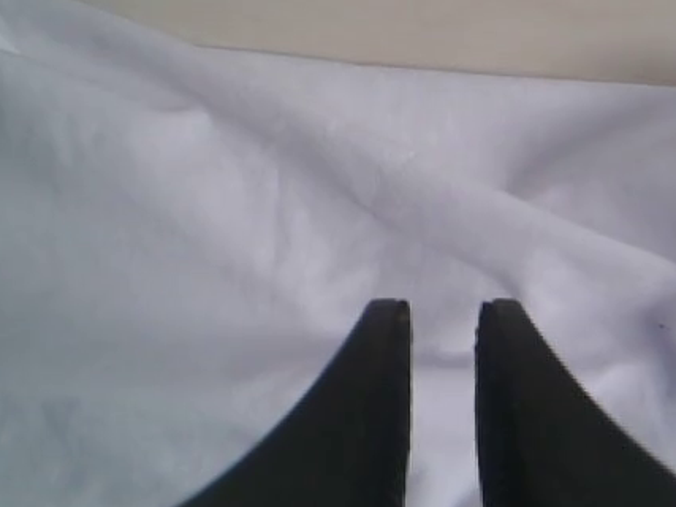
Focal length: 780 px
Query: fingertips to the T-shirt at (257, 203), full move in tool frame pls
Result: left: 6.3 cm, then down: 4.4 cm, then forward: 14.8 cm
